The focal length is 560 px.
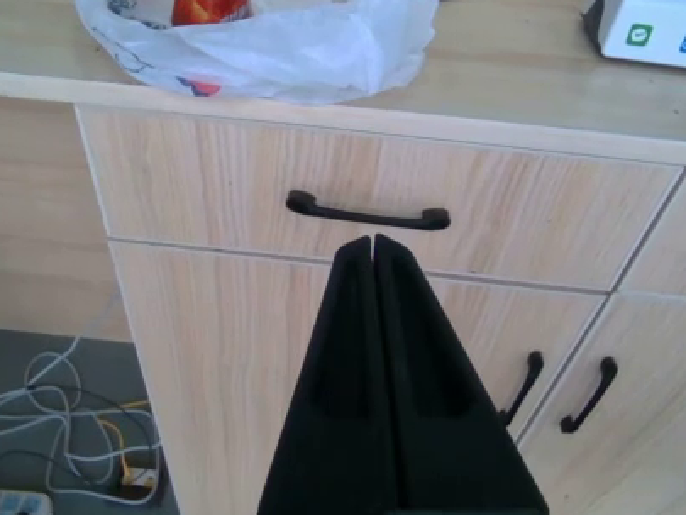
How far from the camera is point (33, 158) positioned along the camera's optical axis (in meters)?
1.01

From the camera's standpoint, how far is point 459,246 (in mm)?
467

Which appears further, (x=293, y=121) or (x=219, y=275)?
(x=219, y=275)

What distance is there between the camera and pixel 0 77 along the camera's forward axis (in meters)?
0.39

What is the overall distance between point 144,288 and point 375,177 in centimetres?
25.0

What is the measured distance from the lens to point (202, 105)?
1.305 feet

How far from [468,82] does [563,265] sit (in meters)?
0.17

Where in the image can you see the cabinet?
(215, 351)

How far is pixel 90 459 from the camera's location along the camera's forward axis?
113.7 centimetres

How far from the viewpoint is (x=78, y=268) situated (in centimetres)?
118.4

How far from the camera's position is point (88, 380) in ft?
4.12

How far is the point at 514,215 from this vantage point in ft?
1.46

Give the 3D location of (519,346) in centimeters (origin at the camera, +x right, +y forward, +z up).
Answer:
(17.5, 54.5, -8.7)

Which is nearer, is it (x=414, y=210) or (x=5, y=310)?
(x=414, y=210)

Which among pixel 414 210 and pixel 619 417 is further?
pixel 619 417

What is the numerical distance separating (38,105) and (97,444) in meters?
0.68

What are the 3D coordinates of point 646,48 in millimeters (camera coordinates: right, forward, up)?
(258, 481, 177)

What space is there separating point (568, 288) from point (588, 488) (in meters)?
0.38

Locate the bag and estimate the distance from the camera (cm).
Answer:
[300,38], 32.6 cm
